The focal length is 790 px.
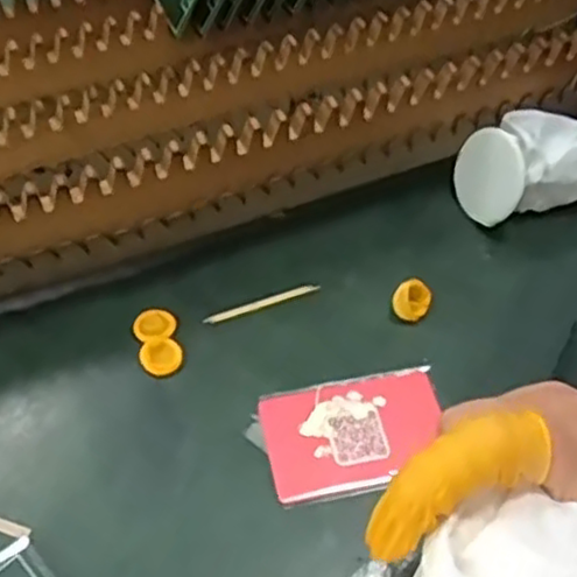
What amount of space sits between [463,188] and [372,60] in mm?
91

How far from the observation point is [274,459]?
1.216 feet

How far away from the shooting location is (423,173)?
0.471m

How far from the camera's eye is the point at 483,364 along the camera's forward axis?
1.343 ft

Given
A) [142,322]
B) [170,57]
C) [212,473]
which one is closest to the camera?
[212,473]

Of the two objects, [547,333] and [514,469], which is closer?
[514,469]

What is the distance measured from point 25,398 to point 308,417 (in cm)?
13.9

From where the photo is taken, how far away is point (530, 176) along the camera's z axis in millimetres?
442

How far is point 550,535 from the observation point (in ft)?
0.727

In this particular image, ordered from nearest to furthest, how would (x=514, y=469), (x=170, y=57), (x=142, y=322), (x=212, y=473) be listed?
(x=514, y=469) → (x=212, y=473) → (x=142, y=322) → (x=170, y=57)

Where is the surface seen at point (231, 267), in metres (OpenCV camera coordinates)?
(-0.032, -0.012, 0.441)

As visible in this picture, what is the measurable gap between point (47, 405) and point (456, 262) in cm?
23.0

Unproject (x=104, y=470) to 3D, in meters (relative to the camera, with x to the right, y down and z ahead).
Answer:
(-0.085, 0.084, 0.363)

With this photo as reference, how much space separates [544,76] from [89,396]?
30.7 centimetres

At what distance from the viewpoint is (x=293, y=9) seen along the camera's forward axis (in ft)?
1.542

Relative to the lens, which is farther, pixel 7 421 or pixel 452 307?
pixel 452 307

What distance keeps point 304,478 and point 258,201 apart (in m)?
0.151

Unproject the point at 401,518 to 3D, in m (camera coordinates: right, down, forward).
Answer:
(0.032, 0.064, 0.223)

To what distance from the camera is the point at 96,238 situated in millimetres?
397

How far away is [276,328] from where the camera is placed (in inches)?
16.35

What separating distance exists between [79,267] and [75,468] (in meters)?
0.103

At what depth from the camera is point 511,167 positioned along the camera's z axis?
0.432 m
